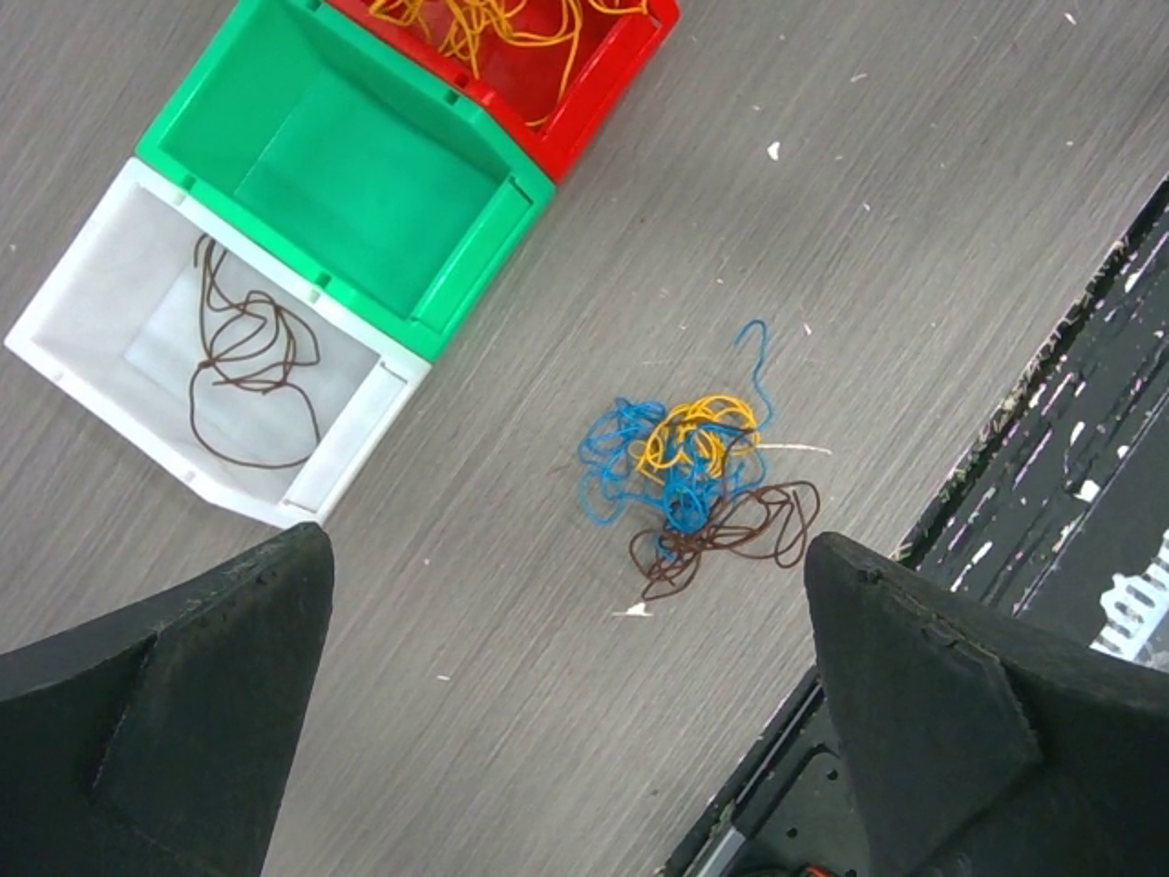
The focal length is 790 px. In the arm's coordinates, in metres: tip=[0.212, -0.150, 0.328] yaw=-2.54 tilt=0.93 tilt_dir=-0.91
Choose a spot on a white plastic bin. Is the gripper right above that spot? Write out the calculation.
White plastic bin: at (103, 333)
Spot straight below the gripper: (618, 505)
Offset right in the image ≈ -0.296 m
Offset up in the image ≈ 0.099 m
Image right, in the arm's axes = (cos(yaw), sin(yaw)) = (cos(-2.54), sin(-2.54)) = (-0.824, -0.566)
Image up, in the arm's axes = (-sin(yaw), cos(yaw)) = (0.566, -0.824)
Move = offset right × image right + offset up × image up = -0.296 × (-0.824, -0.566) + 0.099 × (0.566, -0.824) = (0.300, 0.086) m
New position = tip + move = (0.212, -0.150) + (0.300, 0.086) = (0.512, -0.064) m
Length of the move = √(0.300² + 0.086²) = 0.312 m
Lined up (within 0.02 m)? 0.312 ≥ 0.02, so no
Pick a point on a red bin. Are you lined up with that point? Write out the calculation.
Red bin: at (548, 123)
Spot straight below the gripper: (618, 505)
Offset right in the image ≈ -0.034 m
Offset up in the image ≈ 0.204 m
Image right, in the arm's axes = (cos(yaw), sin(yaw)) = (cos(-2.54), sin(-2.54)) = (-0.824, -0.566)
Image up, in the arm's axes = (-sin(yaw), cos(yaw)) = (0.566, -0.824)
Move = offset right × image right + offset up × image up = -0.034 × (-0.824, -0.566) + 0.204 × (0.566, -0.824) = (0.143, -0.149) m
New position = tip + move = (0.212, -0.150) + (0.143, -0.149) = (0.355, -0.299) m
Length of the move = √(0.143² + (-0.149)²) = 0.207 m
Lined up (within 0.02 m)? 0.207 ≥ 0.02, so no
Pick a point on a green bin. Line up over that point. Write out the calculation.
Green bin: at (313, 136)
Spot straight below the gripper: (618, 505)
Offset right in the image ≈ -0.184 m
Offset up in the image ≈ 0.223 m
Image right, in the arm's axes = (cos(yaw), sin(yaw)) = (cos(-2.54), sin(-2.54)) = (-0.824, -0.566)
Image up, in the arm's axes = (-sin(yaw), cos(yaw)) = (0.566, -0.824)
Move = offset right × image right + offset up × image up = -0.184 × (-0.824, -0.566) + 0.223 × (0.566, -0.824) = (0.278, -0.080) m
New position = tip + move = (0.212, -0.150) + (0.278, -0.080) = (0.490, -0.230) m
Length of the move = √(0.278² + (-0.080)²) = 0.289 m
Lined up already (within 0.02 m)? 0.289 ≥ 0.02, so no
